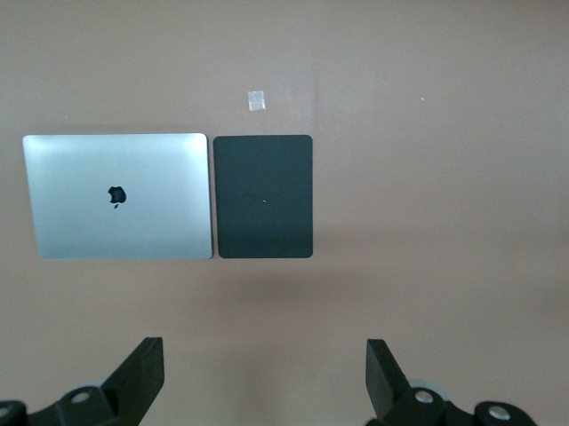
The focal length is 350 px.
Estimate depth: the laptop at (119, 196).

57.5 cm

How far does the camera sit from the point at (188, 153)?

56.0 cm

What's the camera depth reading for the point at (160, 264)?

60.2 cm

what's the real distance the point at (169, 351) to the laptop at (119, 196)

29.6 cm

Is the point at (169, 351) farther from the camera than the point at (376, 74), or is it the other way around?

the point at (169, 351)

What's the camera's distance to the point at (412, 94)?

54.6 cm

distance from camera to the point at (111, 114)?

55.9 cm

